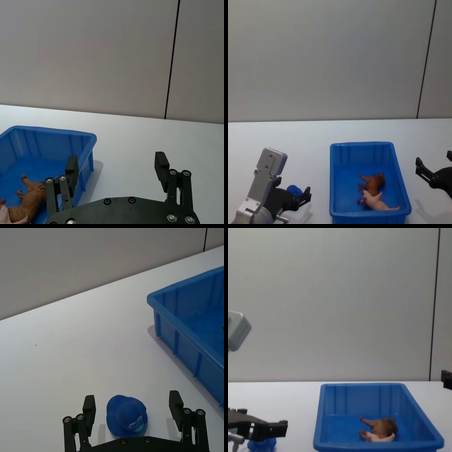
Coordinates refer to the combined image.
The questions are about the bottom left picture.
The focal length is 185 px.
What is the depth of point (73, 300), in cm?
42.2
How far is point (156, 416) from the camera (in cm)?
21.6
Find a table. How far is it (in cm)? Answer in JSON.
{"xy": [42, 368], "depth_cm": 28.8}
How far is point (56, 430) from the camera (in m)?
0.219
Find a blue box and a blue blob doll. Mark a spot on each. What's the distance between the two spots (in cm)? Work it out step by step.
Blue box: pixel (177, 303), depth ≈ 29.3 cm
Blue blob doll: pixel (127, 416), depth ≈ 17.4 cm
Offset in the image plane ≈ 15.4 cm
Depth offset = 29.3 - 17.4 = 11.9 cm
Straight-line distance = √(offset in the image plane² + depth offset²) = √(15.4² + 11.9²) = 19.5 cm
